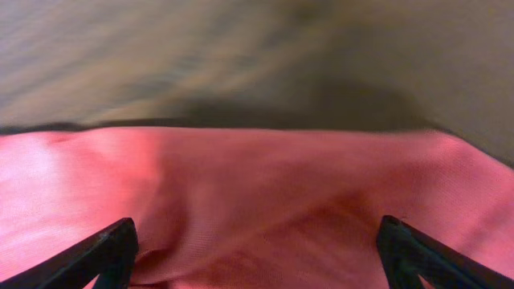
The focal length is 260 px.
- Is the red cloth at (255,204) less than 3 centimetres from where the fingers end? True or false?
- true
